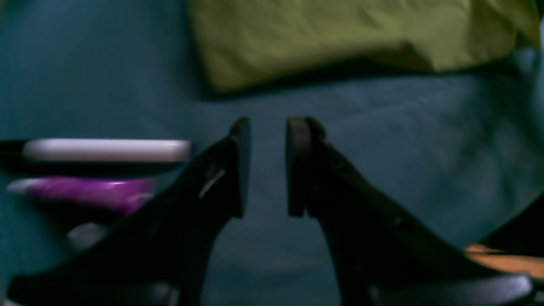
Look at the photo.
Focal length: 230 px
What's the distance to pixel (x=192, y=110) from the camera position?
0.213 m
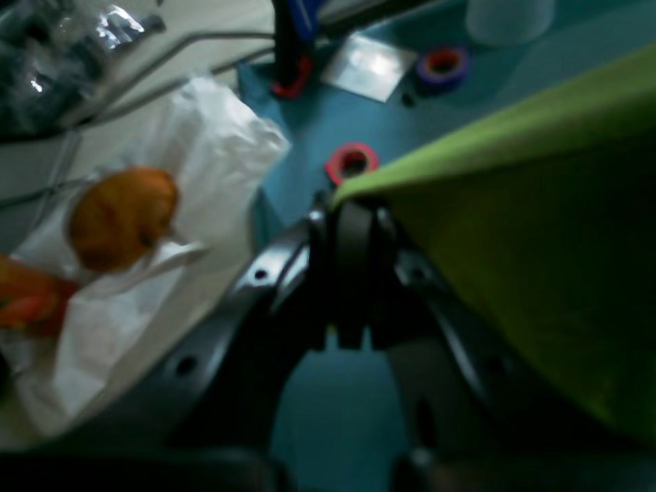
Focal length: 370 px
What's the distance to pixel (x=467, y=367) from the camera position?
0.060 m
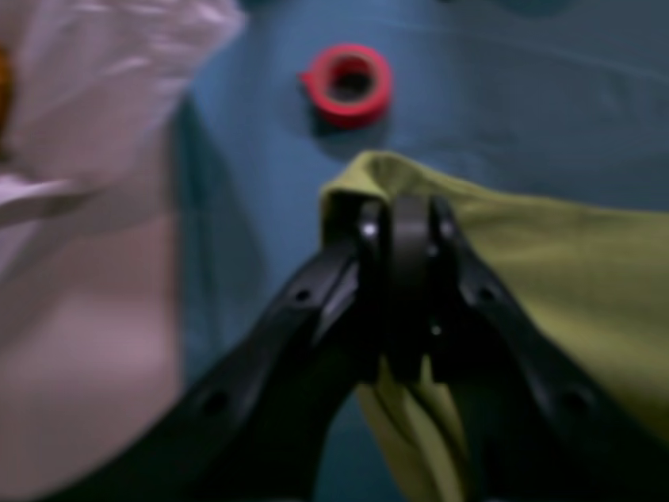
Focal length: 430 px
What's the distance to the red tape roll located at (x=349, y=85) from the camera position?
0.266 m
